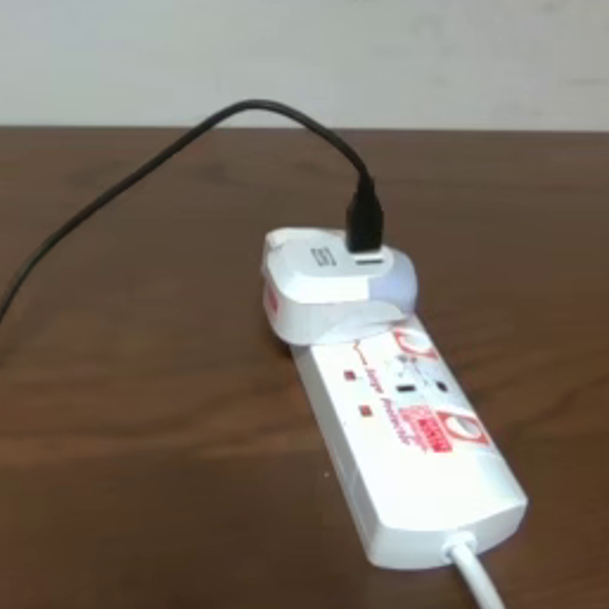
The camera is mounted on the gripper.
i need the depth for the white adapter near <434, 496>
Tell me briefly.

From the viewpoint of this photo, the white adapter near <434, 496> is 28.6 cm away.

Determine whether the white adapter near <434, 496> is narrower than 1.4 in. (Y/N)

N.

